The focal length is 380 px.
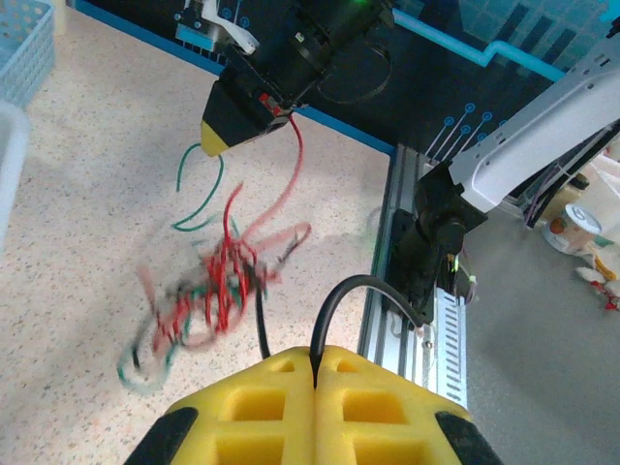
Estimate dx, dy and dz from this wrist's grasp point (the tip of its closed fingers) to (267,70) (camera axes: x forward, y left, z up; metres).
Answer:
(0.219, 0.036, 0.169)

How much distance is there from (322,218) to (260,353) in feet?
0.752

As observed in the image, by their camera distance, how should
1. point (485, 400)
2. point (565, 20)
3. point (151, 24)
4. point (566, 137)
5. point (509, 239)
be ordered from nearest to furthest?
point (566, 137) → point (485, 400) → point (565, 20) → point (509, 239) → point (151, 24)

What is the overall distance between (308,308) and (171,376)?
164 mm

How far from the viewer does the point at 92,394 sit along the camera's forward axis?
31.0cm

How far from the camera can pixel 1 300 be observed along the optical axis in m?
0.333

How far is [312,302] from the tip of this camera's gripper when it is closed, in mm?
357

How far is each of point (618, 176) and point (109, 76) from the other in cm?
92.0

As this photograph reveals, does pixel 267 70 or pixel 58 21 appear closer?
pixel 267 70

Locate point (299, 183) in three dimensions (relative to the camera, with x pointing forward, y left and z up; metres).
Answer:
(0.584, 0.016, 0.075)

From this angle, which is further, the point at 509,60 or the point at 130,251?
the point at 509,60

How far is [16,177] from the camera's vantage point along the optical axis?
0.299 metres

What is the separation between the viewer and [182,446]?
55mm

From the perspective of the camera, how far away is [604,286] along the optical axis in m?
0.671

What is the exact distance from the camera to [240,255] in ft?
1.498

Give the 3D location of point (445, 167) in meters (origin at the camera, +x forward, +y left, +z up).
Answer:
(0.464, -0.167, 0.080)

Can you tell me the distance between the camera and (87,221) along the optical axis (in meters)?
0.414

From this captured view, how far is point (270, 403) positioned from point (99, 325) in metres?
0.338

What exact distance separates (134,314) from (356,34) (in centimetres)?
32.6

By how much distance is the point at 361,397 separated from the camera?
7.1 centimetres

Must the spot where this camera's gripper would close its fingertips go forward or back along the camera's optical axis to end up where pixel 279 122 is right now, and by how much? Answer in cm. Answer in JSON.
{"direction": "forward", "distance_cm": 24.6}

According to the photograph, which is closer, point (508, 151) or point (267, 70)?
point (267, 70)

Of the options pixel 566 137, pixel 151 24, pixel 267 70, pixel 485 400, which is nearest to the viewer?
pixel 267 70

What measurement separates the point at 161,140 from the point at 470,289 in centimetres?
49.8

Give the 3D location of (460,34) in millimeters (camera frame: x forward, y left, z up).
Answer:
(619, -250, 328)

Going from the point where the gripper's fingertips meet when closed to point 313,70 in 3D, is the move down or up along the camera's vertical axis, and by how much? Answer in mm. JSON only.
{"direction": "up", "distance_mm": 170}

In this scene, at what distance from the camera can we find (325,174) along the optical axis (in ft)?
2.038
